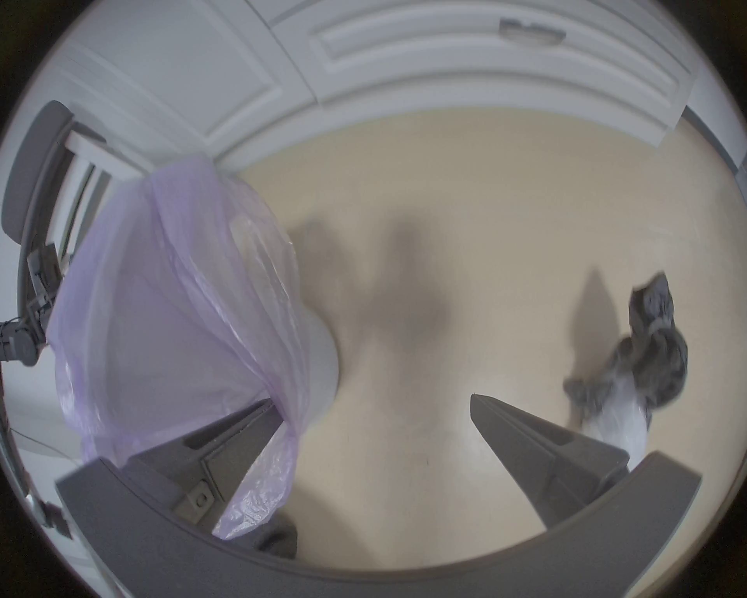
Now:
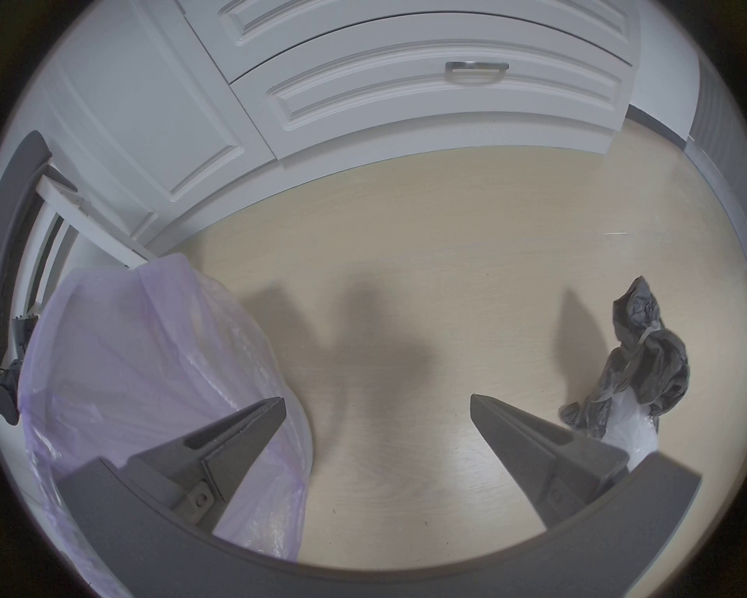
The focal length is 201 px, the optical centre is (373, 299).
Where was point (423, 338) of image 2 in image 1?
[451, 289]
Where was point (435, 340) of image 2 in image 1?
[462, 292]
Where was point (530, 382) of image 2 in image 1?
[543, 348]
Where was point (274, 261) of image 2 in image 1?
[312, 202]
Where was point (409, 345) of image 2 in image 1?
[437, 293]
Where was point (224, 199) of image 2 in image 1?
[260, 140]
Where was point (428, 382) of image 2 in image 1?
[450, 329]
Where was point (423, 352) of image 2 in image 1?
[449, 301]
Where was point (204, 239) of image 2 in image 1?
[239, 180]
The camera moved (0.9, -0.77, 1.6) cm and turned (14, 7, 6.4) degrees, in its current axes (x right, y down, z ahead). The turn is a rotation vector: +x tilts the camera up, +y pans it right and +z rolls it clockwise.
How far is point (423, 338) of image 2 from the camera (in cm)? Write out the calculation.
Same point in image 1: (451, 289)
Lens distortion: small
Without the rotation = (451, 289) rotated by (-14, -7, -6.4) degrees = (426, 331)
Shift in y = 331 - 338 = -7 px, too small to triangulate
Depth ≈ 21.9 cm
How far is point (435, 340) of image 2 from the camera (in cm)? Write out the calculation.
Same point in image 1: (462, 292)
Lens distortion: small
Without the rotation = (462, 292) rotated by (-14, -7, -6.4) degrees = (437, 333)
Shift in y = 333 - 340 = -7 px, too small to triangulate
Depth ≈ 21.4 cm
